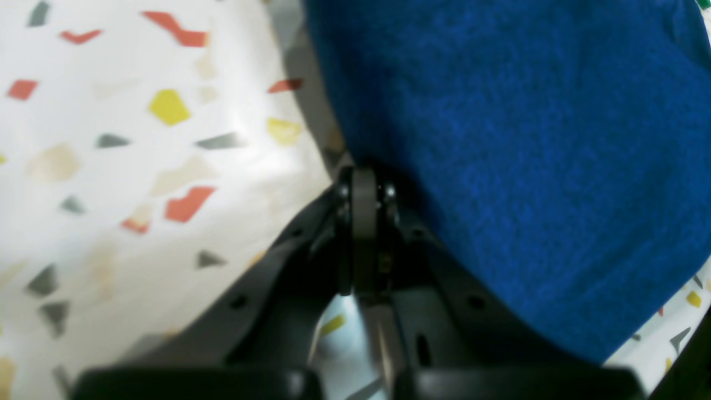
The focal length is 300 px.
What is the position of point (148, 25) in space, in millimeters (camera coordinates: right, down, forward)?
(-69, -57, 97)

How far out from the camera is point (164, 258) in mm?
90

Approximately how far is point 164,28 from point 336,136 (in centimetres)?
6.7

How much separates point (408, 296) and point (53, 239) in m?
0.10

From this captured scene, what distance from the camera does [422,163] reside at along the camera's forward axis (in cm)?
10.4

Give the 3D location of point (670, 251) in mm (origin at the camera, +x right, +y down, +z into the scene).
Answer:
(157, 25, 151)

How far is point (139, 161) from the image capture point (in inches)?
3.60

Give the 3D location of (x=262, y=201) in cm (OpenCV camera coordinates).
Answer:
(-3.4, 0.0, 10.4)

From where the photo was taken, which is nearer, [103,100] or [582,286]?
[103,100]

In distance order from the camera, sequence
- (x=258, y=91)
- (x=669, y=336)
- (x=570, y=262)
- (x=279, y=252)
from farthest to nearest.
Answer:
(x=669, y=336) → (x=570, y=262) → (x=258, y=91) → (x=279, y=252)

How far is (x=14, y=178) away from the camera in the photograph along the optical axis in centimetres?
7.9

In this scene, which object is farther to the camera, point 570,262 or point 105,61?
point 570,262

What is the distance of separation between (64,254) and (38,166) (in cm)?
2.5

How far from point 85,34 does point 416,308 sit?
127 mm

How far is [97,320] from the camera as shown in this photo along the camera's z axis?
0.08m

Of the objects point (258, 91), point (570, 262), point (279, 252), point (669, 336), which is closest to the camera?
point (279, 252)

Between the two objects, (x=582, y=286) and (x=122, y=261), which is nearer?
(x=122, y=261)

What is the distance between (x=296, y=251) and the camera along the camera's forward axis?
0.08 m

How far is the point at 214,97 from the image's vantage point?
0.334ft

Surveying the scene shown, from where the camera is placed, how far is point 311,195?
4.38 inches

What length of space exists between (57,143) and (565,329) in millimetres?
196

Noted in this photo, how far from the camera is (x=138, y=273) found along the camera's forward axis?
87 mm
